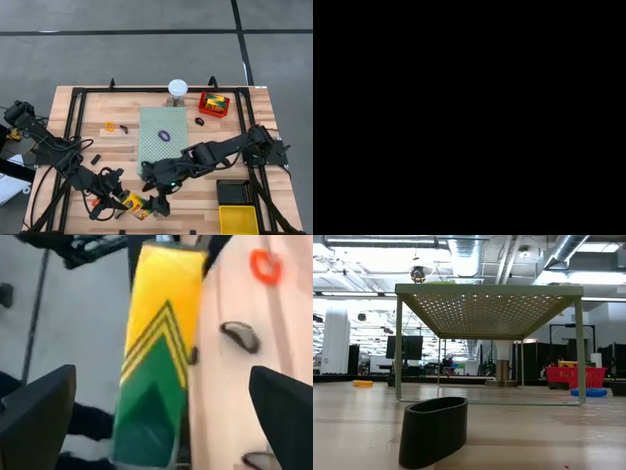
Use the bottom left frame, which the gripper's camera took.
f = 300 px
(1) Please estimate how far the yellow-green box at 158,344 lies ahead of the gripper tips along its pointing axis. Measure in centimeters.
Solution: 1.4 cm.
